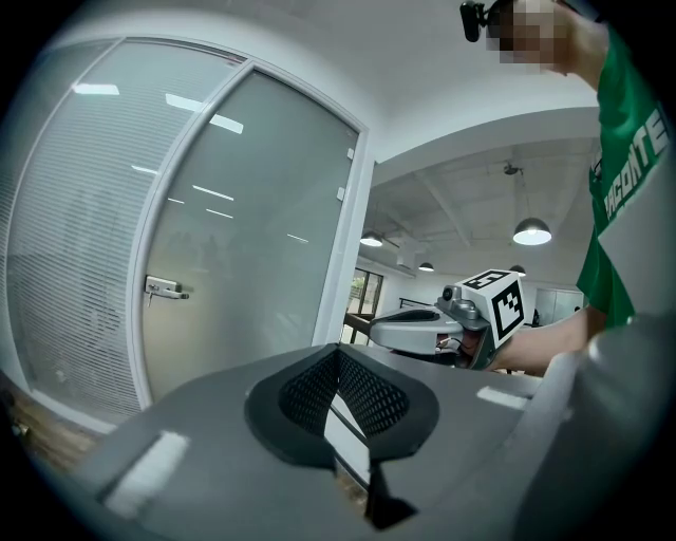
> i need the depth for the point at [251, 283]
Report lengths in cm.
That's 69.4 centimeters.
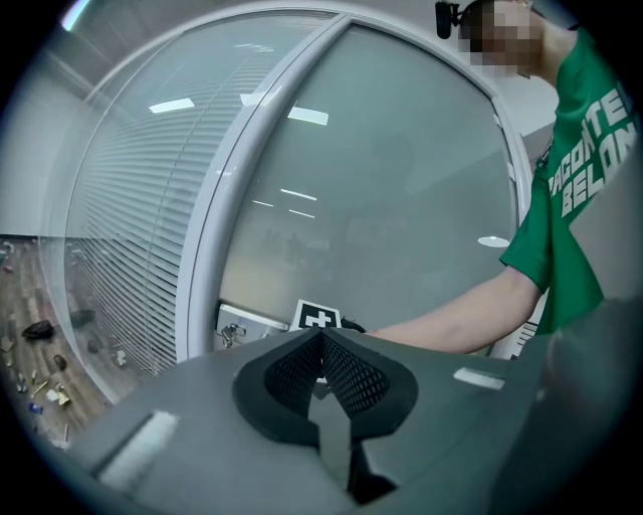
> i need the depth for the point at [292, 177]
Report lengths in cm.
That's 28.0 centimeters.
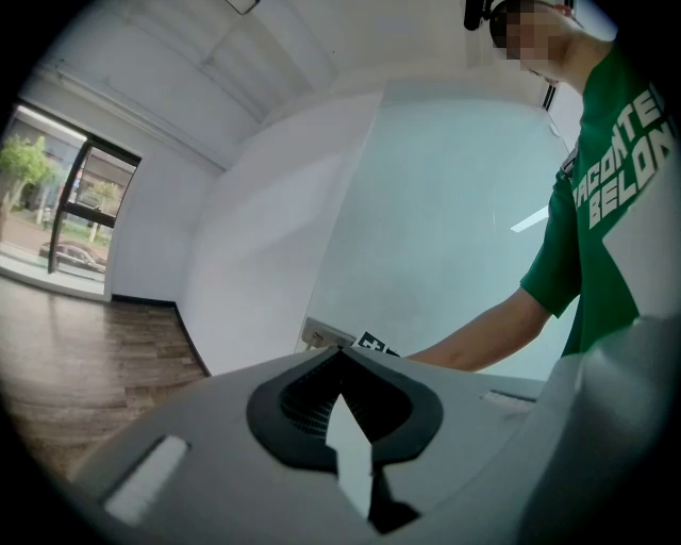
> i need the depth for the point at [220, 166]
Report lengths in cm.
That's 161.4 centimeters.
